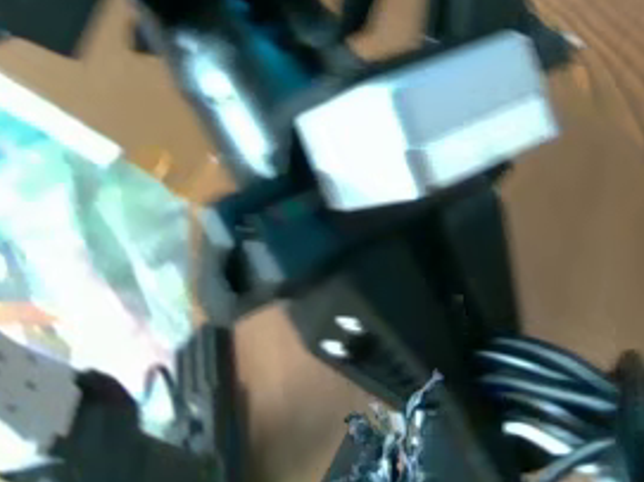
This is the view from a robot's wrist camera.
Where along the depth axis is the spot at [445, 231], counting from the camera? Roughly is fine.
Around 21 centimeters.
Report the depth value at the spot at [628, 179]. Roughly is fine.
I'd say 45 centimeters.
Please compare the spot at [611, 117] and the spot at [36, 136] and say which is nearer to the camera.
The spot at [611, 117] is closer to the camera.
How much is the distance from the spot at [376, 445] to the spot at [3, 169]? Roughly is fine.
It's about 108 centimeters.
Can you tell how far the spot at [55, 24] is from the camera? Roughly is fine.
That's 23 centimeters.
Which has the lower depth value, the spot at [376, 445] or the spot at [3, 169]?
the spot at [376, 445]
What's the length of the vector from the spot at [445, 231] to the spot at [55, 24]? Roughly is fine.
About 13 centimeters.
